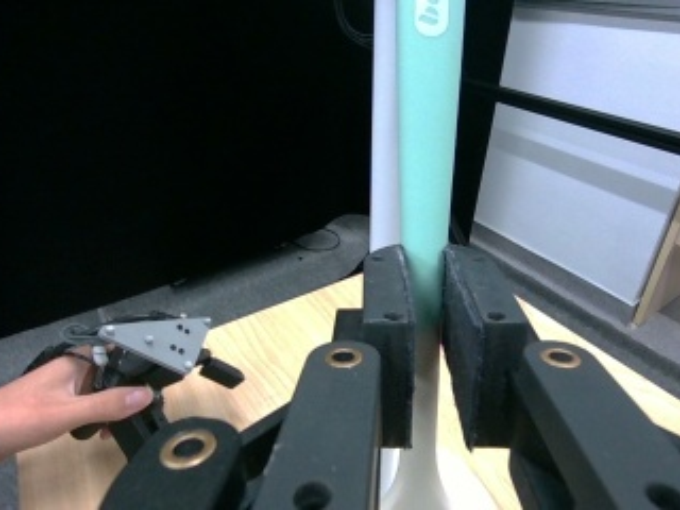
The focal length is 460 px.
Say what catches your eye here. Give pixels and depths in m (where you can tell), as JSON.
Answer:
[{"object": "pole", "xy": [385, 128]}, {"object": "teal handle", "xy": [428, 139], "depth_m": 0.086}]

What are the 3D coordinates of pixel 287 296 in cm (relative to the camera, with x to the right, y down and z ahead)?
(-17.9, 14.7, 166.0)

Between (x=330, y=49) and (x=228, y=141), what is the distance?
458 mm

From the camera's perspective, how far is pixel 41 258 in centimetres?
137.9

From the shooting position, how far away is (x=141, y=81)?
1.291 metres

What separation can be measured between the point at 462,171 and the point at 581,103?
41.4cm

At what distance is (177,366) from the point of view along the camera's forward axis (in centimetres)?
36.8

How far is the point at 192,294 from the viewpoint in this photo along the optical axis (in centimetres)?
167.9

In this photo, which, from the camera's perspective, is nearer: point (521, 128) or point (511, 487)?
point (511, 487)

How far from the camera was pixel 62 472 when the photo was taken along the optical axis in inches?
17.52

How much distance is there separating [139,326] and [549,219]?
60.32 inches

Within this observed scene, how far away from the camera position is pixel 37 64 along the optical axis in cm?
114.9

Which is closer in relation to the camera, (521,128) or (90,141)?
(90,141)

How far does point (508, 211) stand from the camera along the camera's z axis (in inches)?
68.37

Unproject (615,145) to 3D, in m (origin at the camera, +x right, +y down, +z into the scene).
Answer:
(0.826, -0.329, 1.309)

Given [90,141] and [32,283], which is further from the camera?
[32,283]

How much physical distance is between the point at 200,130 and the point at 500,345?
59.08 inches

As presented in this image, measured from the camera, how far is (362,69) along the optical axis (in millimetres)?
1657
